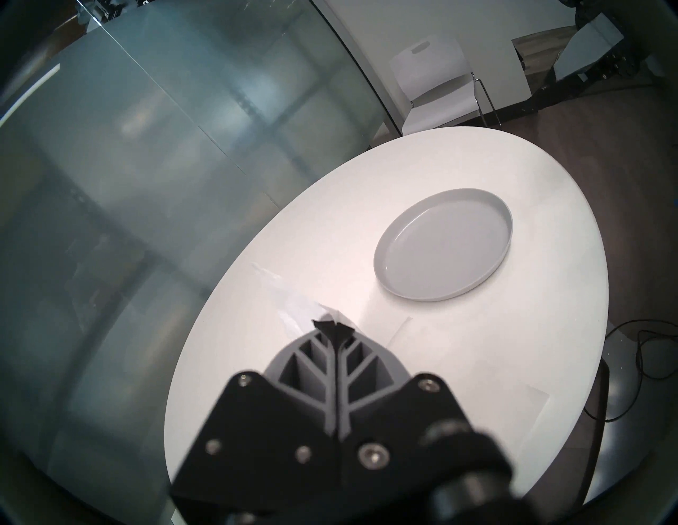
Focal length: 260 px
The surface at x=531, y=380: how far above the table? about 0.0 cm
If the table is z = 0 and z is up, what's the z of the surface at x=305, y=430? about 19.8 cm
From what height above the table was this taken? about 25.0 cm
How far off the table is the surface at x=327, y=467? about 19.9 cm
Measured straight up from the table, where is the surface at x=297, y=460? about 20.1 cm
